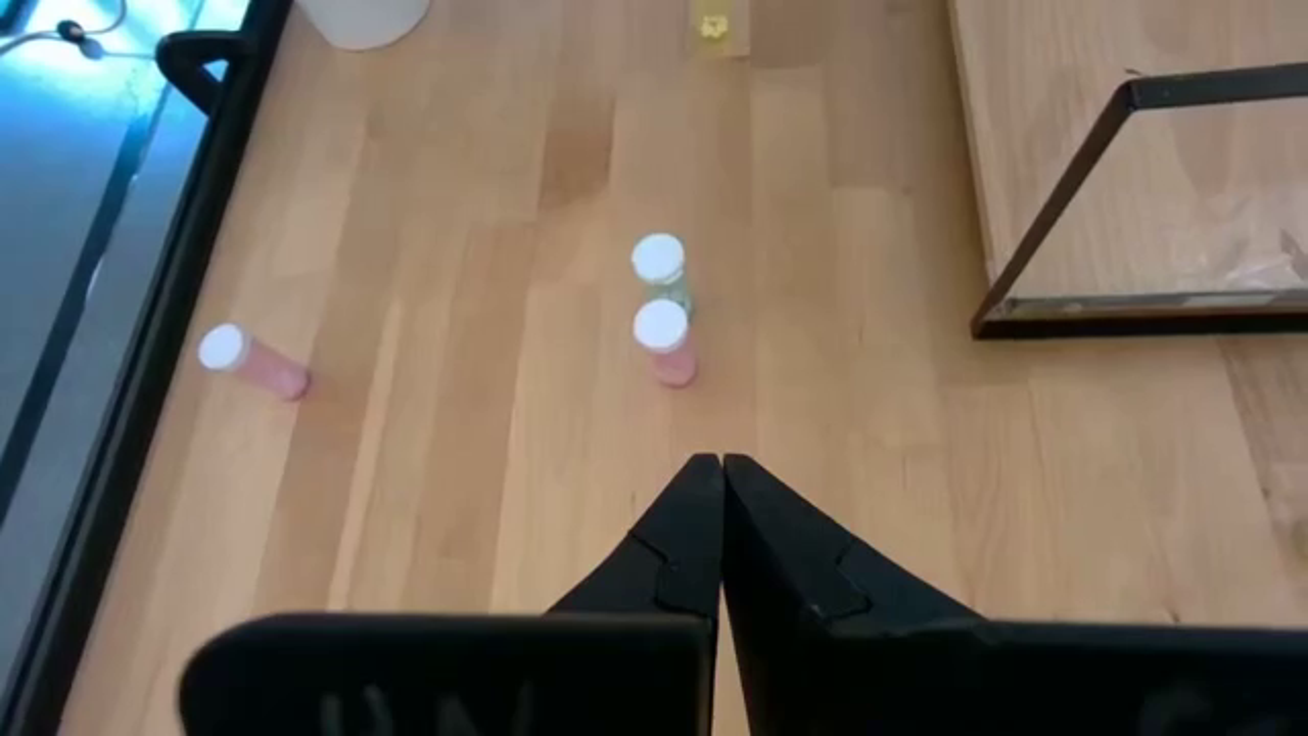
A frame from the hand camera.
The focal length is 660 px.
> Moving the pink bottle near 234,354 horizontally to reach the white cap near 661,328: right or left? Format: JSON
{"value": "right"}
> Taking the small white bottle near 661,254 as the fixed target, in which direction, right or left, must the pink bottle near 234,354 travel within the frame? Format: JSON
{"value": "right"}
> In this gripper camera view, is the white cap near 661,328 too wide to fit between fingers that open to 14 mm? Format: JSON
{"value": true}
